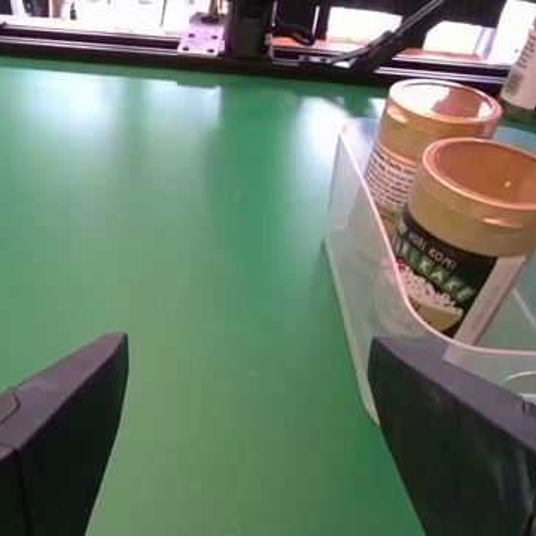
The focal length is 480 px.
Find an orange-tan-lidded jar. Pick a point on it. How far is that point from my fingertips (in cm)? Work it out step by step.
Where the fingertips would meet: at (250, 357), depth ≈ 11.0 cm
Orange-tan-lidded jar: at (450, 244), depth ≈ 18.9 cm
Forward = object depth - fingertip depth = 18.9 - 11.0 = 7.9 cm
Right of the fingertips ≈ 8.6 cm
Down from the fingertips ≈ -3.0 cm
Distance = sqrt(forward^2 + right^2 + down^2) = sqrt(7.9^2 + 8.6^2 + (-3.0)^2) = 12.1 cm
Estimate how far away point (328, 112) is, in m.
0.507
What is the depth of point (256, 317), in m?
0.283
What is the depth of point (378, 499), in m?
0.208
